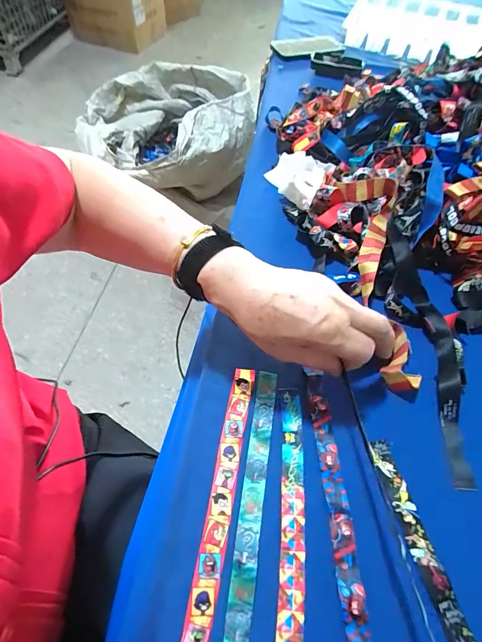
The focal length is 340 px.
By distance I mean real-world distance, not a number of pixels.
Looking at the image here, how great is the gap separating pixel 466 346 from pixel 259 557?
32.1 centimetres

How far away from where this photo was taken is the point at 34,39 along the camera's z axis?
206.8 centimetres

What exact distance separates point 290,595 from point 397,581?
0.090m

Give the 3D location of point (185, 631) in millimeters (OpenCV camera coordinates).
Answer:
(-40, 226, 249)

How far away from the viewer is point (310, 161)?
0.527m

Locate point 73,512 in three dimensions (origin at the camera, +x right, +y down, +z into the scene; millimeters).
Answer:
(-168, 194, 347)

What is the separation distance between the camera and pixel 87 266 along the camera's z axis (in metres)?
1.315

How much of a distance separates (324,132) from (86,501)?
597 millimetres

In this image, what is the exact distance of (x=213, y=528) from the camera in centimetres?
28.5

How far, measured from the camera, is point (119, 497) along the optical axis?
14.11 inches

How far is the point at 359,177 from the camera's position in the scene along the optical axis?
0.449 metres

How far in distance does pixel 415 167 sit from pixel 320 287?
0.910ft

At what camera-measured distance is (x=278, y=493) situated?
30.4cm

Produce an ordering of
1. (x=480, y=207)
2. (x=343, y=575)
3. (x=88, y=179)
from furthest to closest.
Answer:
(x=480, y=207) > (x=88, y=179) > (x=343, y=575)

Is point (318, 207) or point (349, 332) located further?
point (318, 207)

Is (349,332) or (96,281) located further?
(96,281)

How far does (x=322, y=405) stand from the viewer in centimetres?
34.6

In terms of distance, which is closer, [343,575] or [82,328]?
[343,575]

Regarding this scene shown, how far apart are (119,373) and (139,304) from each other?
27.8 cm

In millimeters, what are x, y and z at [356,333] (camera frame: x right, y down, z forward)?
(94, 10, 280)

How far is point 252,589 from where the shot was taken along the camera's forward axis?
0.867 ft

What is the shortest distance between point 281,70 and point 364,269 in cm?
60.6

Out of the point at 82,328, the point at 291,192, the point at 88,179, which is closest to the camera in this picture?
the point at 88,179
